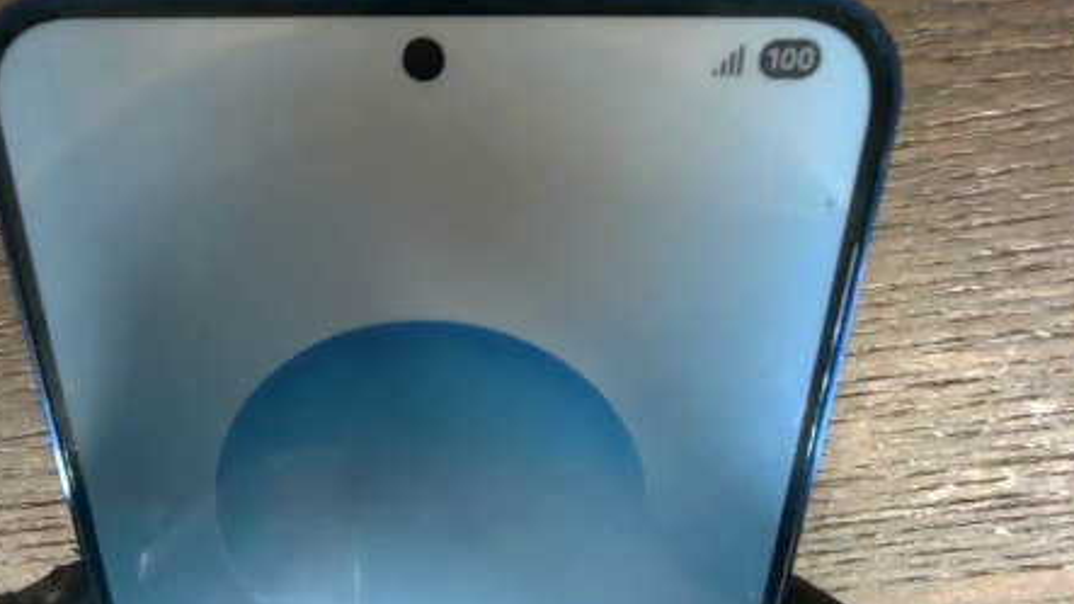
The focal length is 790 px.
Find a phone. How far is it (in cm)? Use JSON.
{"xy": [435, 234], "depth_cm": 6.6}
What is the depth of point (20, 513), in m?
0.101
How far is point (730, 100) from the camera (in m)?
0.061
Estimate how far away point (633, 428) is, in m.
0.073
